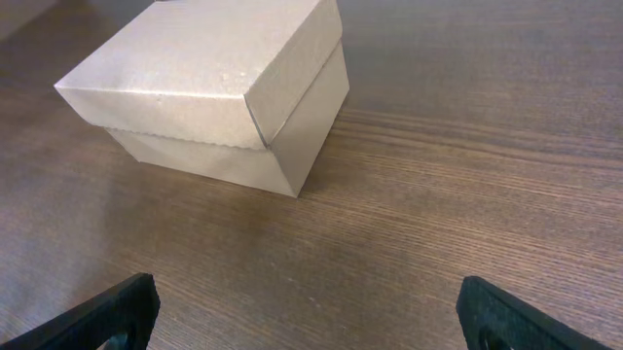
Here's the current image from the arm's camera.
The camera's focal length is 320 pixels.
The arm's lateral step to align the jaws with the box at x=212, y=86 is 2.3in left.
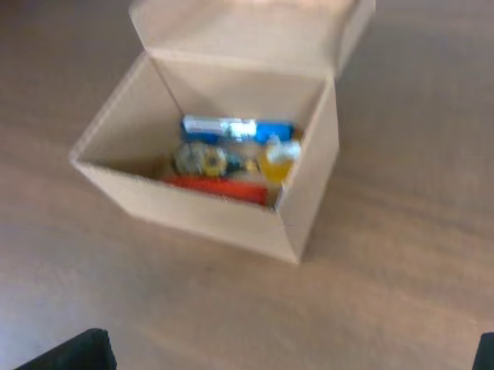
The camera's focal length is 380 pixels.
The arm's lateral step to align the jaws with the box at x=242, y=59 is 2.0in left.
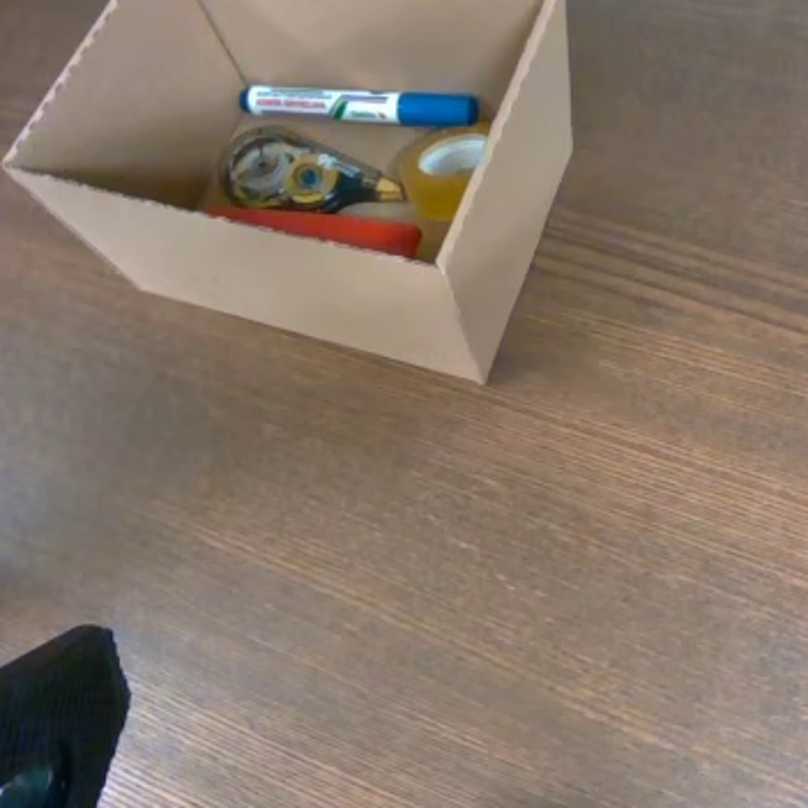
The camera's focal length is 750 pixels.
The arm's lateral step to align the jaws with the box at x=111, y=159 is 6.7in left.
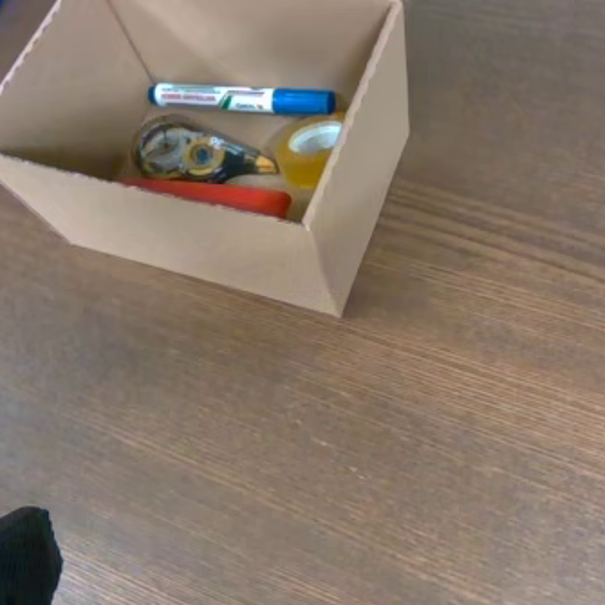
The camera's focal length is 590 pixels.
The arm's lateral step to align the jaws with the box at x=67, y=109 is 6.4in left.
